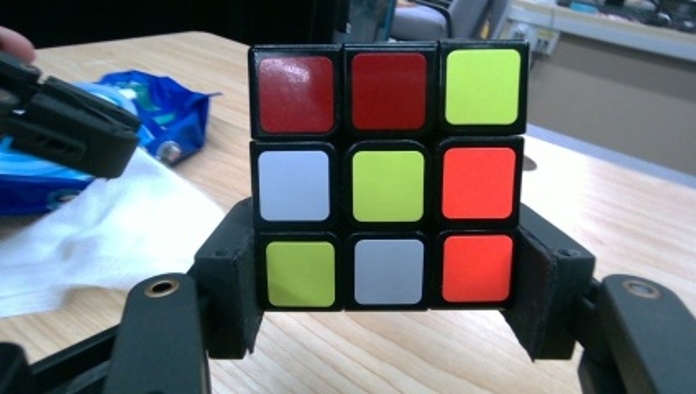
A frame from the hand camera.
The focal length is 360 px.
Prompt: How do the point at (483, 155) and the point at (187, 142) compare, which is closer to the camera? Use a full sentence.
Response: In the depth comparison of the point at (483, 155) and the point at (187, 142), the closer one is the point at (483, 155).

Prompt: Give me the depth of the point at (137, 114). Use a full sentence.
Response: The distance between the lens and the point at (137, 114) is 0.274 m.

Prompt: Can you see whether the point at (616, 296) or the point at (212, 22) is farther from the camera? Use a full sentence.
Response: Of the point at (616, 296) and the point at (212, 22), the one with the larger depth is the point at (212, 22).

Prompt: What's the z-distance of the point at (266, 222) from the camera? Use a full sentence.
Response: The distance from the camera to the point at (266, 222) is 0.078 m.

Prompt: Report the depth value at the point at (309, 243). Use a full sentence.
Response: The camera depth at the point at (309, 243) is 0.078 m.

